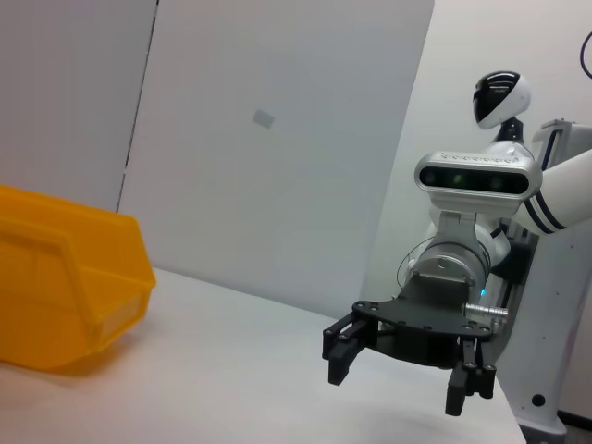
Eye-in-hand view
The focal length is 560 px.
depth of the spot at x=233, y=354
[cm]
About 61 cm from the camera.
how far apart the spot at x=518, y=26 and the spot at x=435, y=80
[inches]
I'd say 16 in.
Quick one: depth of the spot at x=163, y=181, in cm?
It's roughly 89 cm from the lens.
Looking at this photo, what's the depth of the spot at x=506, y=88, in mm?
Depth: 1953 mm.
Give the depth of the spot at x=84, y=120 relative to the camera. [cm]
Depth: 88 cm.
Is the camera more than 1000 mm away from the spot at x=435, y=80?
Yes
